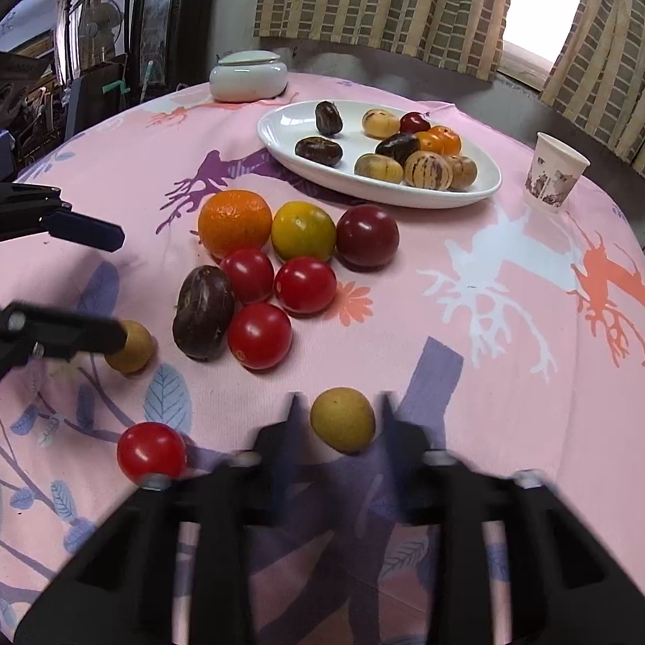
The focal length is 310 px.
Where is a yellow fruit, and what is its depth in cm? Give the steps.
Pixel: (342, 415)
Edges: (319, 394), (369, 444)
Size in the image = √((369 − 319)² + (444 − 394)²) = 71 px
Actual size ≈ 2.8 cm
Depth = focal length × actual size / size in the image = 310 × 2.8 / 71 = 12.2 cm
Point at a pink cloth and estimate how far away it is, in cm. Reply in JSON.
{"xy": [515, 330], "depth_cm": 17.3}
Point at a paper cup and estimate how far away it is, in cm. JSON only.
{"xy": [557, 166], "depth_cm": 24.2}
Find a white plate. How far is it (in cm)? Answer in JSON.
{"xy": [287, 124], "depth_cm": 29.0}
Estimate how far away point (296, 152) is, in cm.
24.0
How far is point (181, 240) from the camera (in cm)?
18.1
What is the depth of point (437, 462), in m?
0.077
